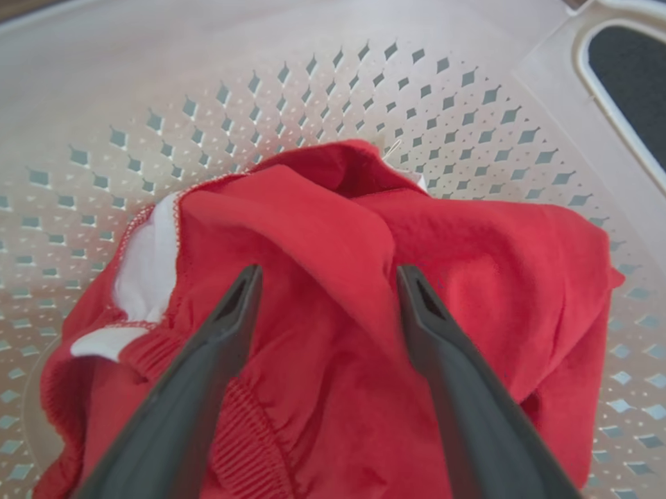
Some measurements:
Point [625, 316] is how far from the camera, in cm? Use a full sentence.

From the lens, point [625, 316] is about 14.9 centimetres away.

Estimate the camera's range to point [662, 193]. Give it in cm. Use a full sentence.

Relative to the camera, point [662, 193] sits at a depth of 13.1 centimetres.

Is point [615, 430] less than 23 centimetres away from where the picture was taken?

yes

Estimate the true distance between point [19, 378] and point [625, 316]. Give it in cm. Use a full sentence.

The actual distance between point [19, 378] and point [625, 316] is close to 27.6 centimetres.

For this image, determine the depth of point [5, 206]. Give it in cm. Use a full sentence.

Point [5, 206] sits 10.2 centimetres from the camera.

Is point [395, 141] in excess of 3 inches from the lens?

yes

